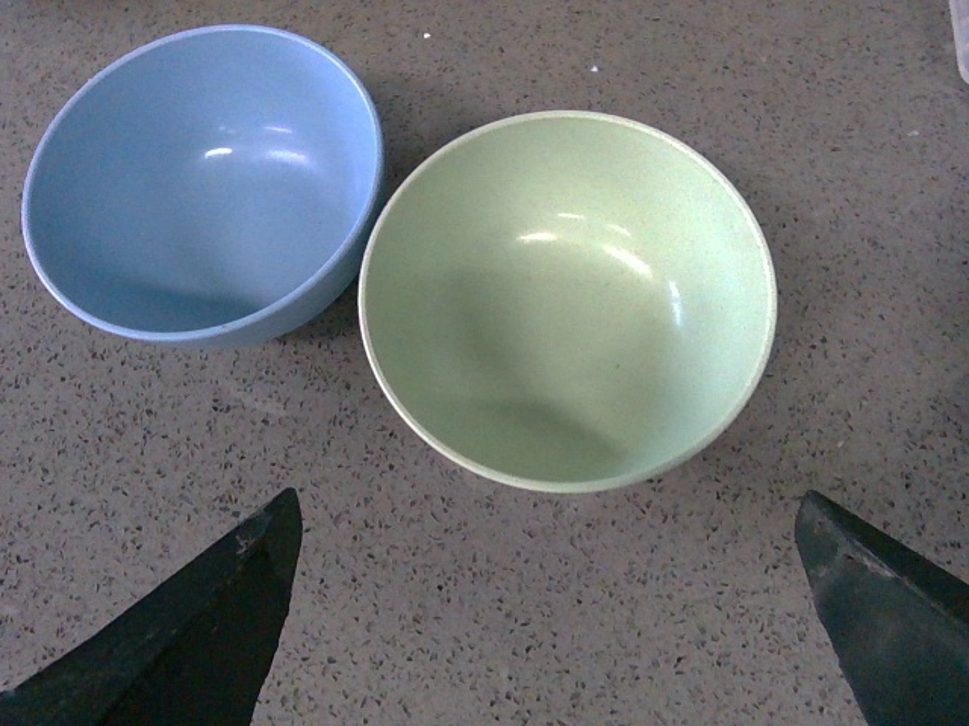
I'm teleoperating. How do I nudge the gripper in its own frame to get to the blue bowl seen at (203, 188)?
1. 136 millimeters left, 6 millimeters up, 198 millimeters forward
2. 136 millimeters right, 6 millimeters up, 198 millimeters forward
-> 1. 136 millimeters left, 6 millimeters up, 198 millimeters forward
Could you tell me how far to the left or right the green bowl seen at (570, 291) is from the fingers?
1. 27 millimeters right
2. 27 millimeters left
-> 1. 27 millimeters right
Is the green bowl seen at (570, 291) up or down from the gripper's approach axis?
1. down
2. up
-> 1. down
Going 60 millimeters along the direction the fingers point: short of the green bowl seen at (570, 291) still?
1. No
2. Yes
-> 2. Yes
